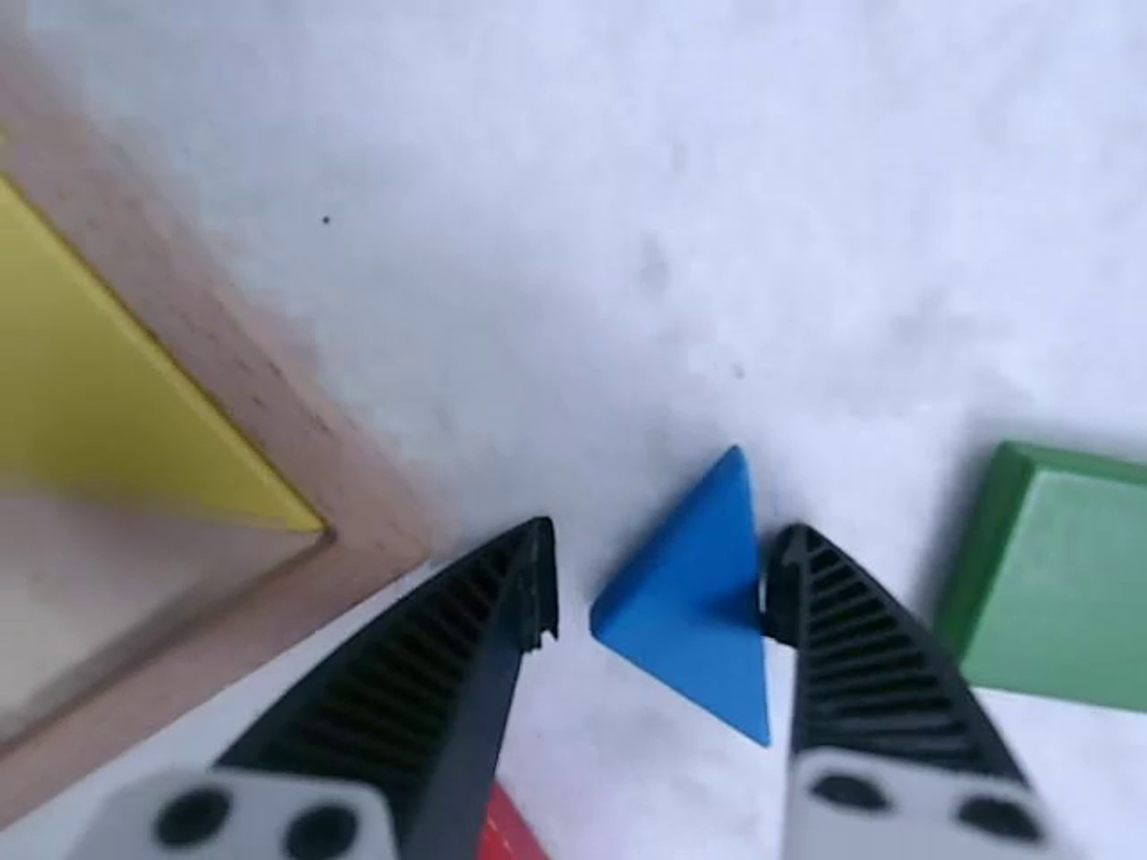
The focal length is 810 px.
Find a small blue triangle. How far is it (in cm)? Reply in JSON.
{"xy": [699, 601], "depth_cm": 10.9}
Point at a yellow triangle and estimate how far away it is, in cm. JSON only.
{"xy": [108, 396], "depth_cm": 9.3}
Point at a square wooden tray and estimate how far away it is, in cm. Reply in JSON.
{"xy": [235, 384], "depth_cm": 9.2}
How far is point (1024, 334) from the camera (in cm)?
9.7
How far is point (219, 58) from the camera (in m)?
0.087
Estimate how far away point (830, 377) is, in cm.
10.0
